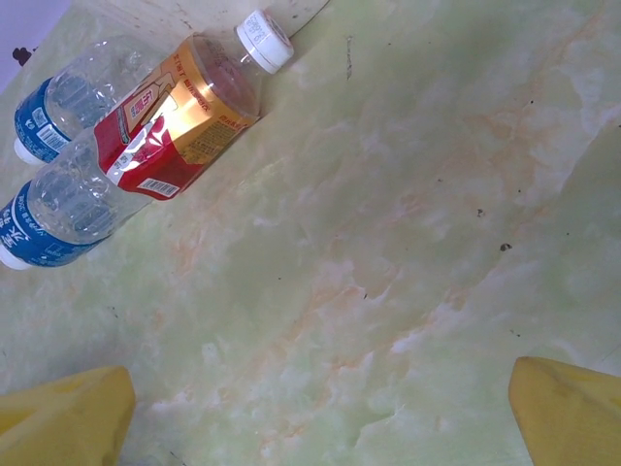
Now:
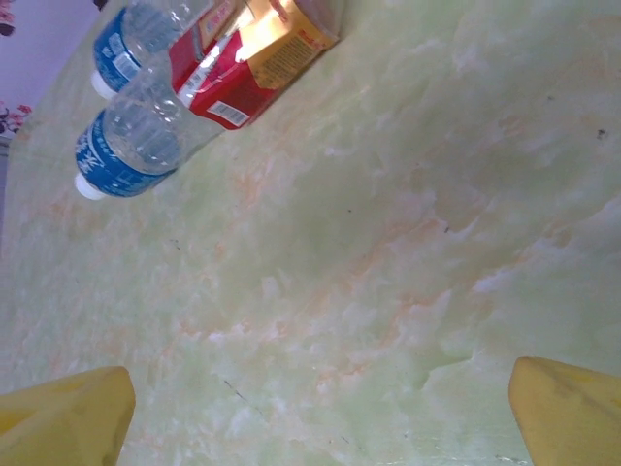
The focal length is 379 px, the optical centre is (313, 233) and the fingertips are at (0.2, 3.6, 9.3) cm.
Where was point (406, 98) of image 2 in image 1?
[323, 174]
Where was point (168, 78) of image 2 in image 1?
[95, 157]
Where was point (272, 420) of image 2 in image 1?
out of view
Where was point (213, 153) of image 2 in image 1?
[148, 219]
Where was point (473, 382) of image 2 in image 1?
[398, 437]
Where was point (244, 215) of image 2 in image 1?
[180, 281]
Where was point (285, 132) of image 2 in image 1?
[216, 201]
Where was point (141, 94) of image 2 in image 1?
[67, 171]
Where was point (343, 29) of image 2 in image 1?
[263, 108]
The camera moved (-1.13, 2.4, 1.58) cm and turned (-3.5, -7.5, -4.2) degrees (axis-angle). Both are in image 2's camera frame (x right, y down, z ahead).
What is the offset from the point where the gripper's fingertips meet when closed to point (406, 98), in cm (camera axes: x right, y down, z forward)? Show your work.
Same point in image 1: (323, 174)
Lens distortion: small
Without the rotation = (323, 174) rotated by (3.5, 7.5, 4.2) degrees = (379, 152)
Shift in y = 152 - 98 = 54 px
Pixels from centre = 152 - 233 = -81 px
Depth = (focal length * move down - pixels from centre * move ahead) / shift = (379 * 2.4 - (-81) * 1.58) / 54 = (909.6 - (-127.98)) / 54 = 1037.58 / 54 = 19.2 cm
Right of the camera = (x - centre x) * depth / focal length = (406 - 313) * 19.2 / 379 = 4.7 cm
Down from the camera = (y - centre y) * depth / focal length = (98 - 233) * 19.2 / 379 = -6.8 cm
Offset = (right, down, depth) - fingertips = (4.7, -6.8, 19.2) - (0.2, 3.6, 9.3) = (4.5, -10.4, 9.9) cm
Would closing now pinch that exact spot? no
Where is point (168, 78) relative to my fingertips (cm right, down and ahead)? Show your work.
Same point in image 1: (95, 157)
Lens distortion: small
Without the rotation = (95, 157) rotated by (3.5, 7.5, 4.2) degrees = (161, 125)
Shift in y = 125 - 78 = 47 px
Pixels from centre = 125 - 233 = -108 px
Depth = (focal length * move down - pixels from centre * move ahead) / shift = (379 * 2.4 - (-108) * 1.58) / 47 = (909.6 - (-170.64)) / 47 = 1080.24 / 47 = 23.0 cm
Right of the camera = (x - centre x) * depth / focal length = (168 - 313) * 23.0 / 379 = -8.8 cm
Down from the camera = (y - centre y) * depth / focal length = (78 - 233) * 23.0 / 379 = -9.4 cm
Offset = (right, down, depth) - fingertips = (-8.8, -9.4, 23.0) - (0.2, 3.6, 9.3) = (-9.0, -13.0, 13.7) cm
Would closing now pinch that exact spot? no
